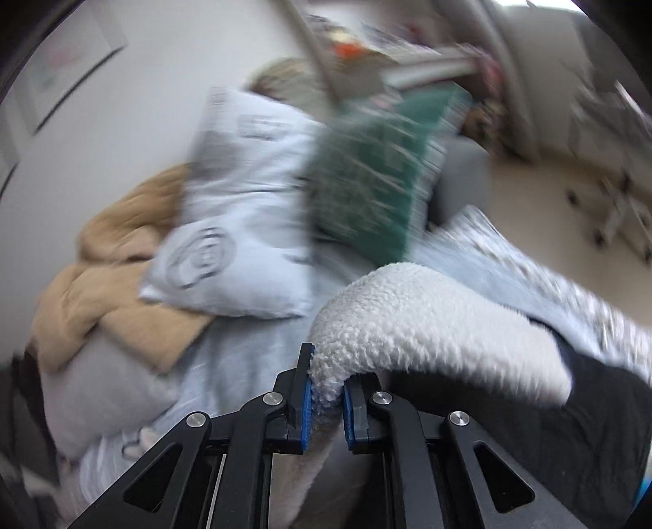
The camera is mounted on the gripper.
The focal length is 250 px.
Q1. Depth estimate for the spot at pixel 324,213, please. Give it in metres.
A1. 0.467 metres

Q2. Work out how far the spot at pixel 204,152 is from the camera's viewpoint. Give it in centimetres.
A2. 52.9 centimetres

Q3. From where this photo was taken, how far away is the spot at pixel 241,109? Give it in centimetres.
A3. 55.2 centimetres

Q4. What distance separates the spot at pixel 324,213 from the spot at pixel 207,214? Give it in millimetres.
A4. 299 millimetres

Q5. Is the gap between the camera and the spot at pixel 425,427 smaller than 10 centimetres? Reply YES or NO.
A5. YES

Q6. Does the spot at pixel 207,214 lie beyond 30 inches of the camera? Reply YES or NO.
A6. NO

